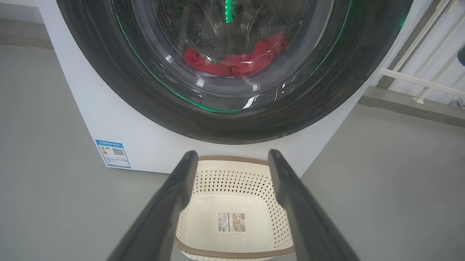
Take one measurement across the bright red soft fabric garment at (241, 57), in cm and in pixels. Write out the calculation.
Real size ≈ 18.7 cm
Endpoints: (192, 67), (283, 50)
Size in the image = √((283 − 192)² + (67 − 50)²) = 93 px
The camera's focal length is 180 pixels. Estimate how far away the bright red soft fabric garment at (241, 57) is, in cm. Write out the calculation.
Depth = focal length × real size / size in the image = 180 × 18.7 / 93 = 36.2 cm
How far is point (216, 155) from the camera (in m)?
0.467
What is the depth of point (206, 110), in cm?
33.7
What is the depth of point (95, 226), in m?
0.403
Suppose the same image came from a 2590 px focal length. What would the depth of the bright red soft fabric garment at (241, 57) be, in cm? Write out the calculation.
Depth = focal length × real size / size in the image = 2590 × 18.7 / 93 = 520.8 cm
